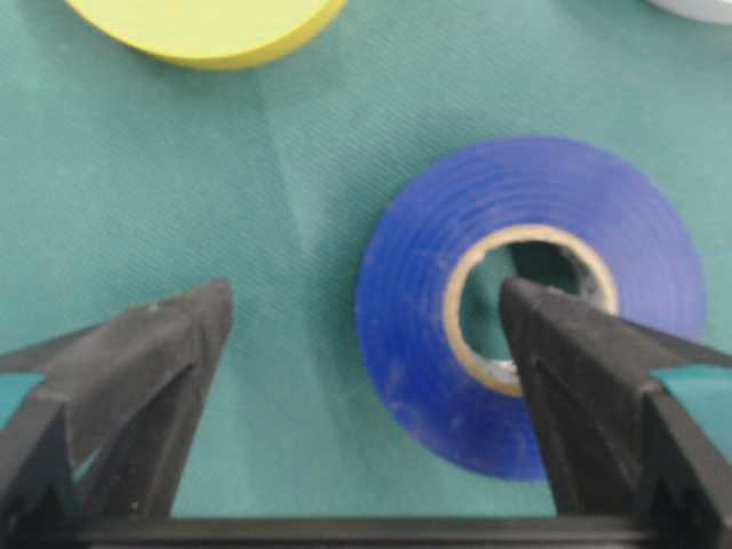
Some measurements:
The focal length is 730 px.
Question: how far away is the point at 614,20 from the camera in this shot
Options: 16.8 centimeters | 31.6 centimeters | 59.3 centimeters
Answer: 16.8 centimeters

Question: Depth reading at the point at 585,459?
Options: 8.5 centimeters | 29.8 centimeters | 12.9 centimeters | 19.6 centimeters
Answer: 12.9 centimeters

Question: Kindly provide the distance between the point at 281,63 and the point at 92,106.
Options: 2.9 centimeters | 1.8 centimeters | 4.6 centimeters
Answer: 4.6 centimeters

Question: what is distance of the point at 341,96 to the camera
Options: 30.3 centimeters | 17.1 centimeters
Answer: 17.1 centimeters

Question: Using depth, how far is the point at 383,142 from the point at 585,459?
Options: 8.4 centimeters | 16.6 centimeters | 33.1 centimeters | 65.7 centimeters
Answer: 8.4 centimeters

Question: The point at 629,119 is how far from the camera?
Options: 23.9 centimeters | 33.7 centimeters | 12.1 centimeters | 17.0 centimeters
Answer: 17.0 centimeters

